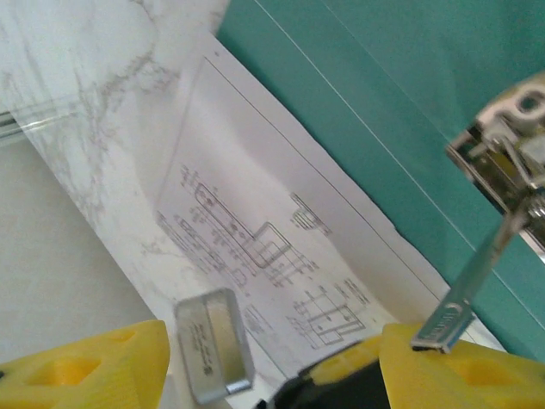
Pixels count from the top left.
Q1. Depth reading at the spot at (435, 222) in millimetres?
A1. Depth: 133mm.

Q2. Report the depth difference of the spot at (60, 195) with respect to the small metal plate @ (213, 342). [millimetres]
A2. 451mm.

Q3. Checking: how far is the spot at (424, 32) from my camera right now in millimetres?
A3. Around 104mm.

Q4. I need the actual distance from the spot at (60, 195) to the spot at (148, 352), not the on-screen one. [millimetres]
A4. Roughly 617mm in a straight line.

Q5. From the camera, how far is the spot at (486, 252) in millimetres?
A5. The camera is 96mm from the spot at (486, 252).

